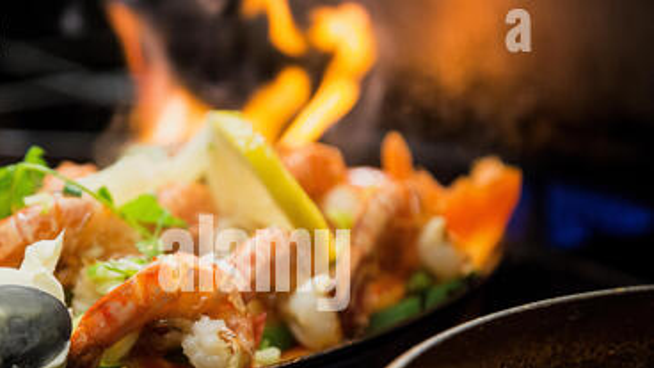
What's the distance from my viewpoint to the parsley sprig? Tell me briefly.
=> The parsley sprig lies at roughly 441 mm from the camera.
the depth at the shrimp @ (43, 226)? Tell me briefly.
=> The shrimp @ (43, 226) has a depth from the camera of 412 mm.
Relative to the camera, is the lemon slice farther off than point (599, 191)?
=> No.
